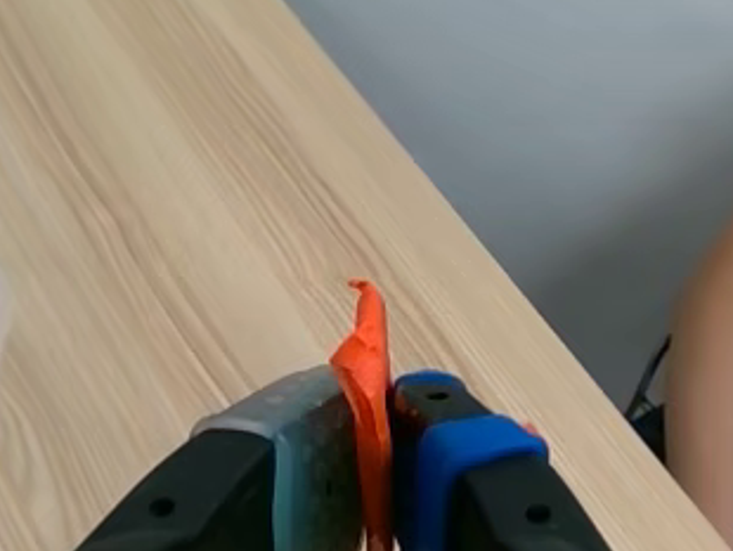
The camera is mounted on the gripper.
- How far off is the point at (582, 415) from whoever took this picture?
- approximately 526 mm
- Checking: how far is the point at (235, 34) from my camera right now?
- approximately 680 mm
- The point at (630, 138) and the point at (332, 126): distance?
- approximately 411 mm
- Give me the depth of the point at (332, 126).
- approximately 643 mm
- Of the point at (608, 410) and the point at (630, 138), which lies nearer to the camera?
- the point at (608, 410)
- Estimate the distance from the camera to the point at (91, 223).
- approximately 514 mm
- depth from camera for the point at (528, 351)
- approximately 549 mm
